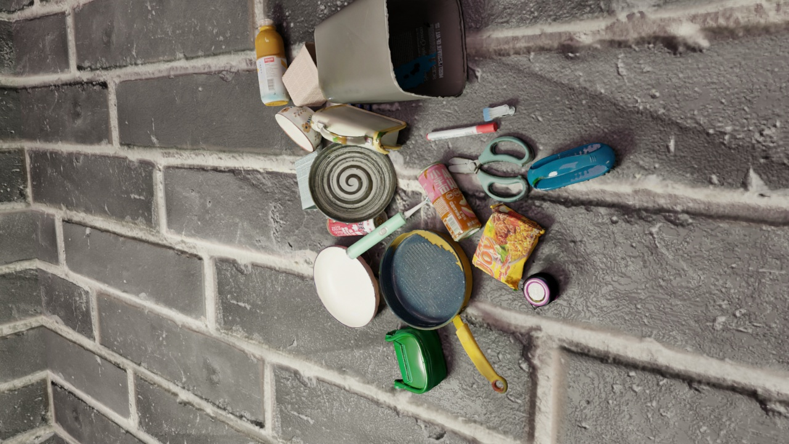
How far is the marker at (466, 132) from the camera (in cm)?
103.9
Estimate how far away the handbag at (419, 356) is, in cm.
114.8
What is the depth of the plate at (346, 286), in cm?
123.9
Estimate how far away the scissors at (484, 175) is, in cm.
101.5
